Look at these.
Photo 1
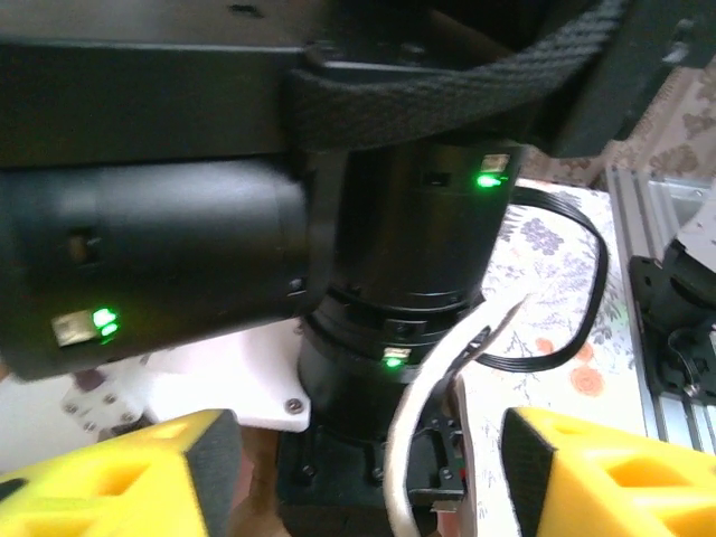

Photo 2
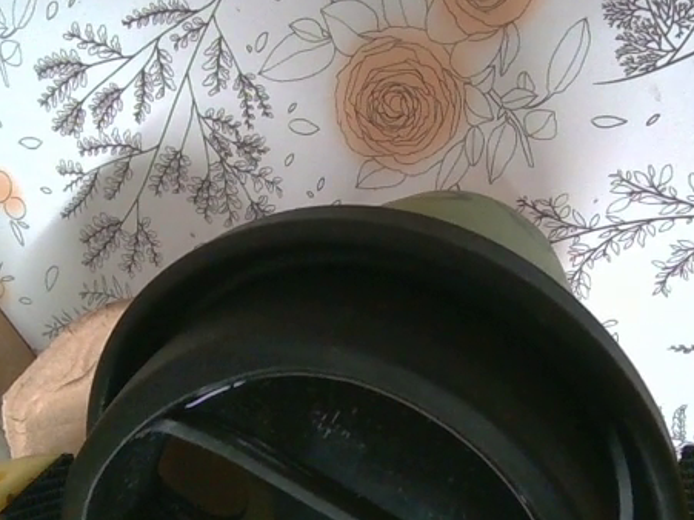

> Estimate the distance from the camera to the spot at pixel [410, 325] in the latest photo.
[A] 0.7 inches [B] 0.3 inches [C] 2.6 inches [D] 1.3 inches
[C] 2.6 inches
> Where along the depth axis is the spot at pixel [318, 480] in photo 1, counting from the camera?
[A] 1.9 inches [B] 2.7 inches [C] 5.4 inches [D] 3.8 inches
[C] 5.4 inches
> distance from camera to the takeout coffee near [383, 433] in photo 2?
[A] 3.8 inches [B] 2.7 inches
[B] 2.7 inches
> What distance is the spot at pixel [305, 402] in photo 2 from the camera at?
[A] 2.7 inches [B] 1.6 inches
[A] 2.7 inches
